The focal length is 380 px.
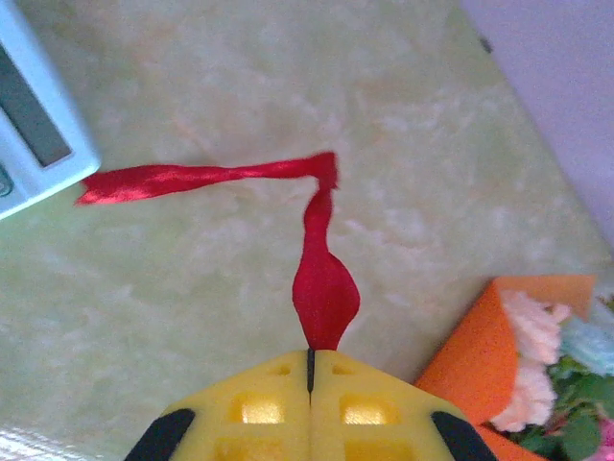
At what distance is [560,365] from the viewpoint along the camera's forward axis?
0.353m

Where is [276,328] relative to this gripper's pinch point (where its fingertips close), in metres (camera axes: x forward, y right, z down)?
(0.166, -0.022, 0.039)

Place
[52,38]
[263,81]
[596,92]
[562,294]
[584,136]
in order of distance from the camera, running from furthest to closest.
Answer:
[562,294] → [584,136] → [596,92] → [263,81] → [52,38]

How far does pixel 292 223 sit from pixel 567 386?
0.313 metres

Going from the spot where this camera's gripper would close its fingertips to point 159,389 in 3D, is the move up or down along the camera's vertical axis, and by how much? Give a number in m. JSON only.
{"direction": "down", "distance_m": 0.069}

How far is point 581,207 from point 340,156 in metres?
0.290

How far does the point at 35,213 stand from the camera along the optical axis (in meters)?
0.195

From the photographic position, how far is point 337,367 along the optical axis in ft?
0.266

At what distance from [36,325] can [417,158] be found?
0.271 m

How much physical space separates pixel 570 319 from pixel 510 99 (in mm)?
214

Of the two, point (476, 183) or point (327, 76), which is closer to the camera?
point (327, 76)

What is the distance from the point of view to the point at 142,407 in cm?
23.1

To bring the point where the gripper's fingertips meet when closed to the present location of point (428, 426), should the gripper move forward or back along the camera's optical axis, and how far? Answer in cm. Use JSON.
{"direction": "back", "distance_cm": 3.6}

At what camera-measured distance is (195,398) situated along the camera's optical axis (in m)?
0.068

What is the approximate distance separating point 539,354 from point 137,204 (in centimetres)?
32.2

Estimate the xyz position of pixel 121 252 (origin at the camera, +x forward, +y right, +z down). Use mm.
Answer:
(214, -106, 12)

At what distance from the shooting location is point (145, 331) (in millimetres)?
226

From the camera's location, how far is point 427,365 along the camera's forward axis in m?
0.325

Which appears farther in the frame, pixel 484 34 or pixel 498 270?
pixel 498 270

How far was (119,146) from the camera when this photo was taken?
0.207 meters

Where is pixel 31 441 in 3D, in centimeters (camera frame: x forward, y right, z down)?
(20.8, -15.4, 11.7)

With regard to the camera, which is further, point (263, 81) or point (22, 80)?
point (263, 81)

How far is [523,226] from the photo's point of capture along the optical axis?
0.353m

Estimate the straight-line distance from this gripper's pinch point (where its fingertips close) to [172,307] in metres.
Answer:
0.160

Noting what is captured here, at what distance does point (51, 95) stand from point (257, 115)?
111 mm

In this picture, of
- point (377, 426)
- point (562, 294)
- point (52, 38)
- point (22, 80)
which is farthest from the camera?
point (562, 294)

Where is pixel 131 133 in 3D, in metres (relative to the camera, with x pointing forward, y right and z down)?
(0.209, -0.097, -0.053)
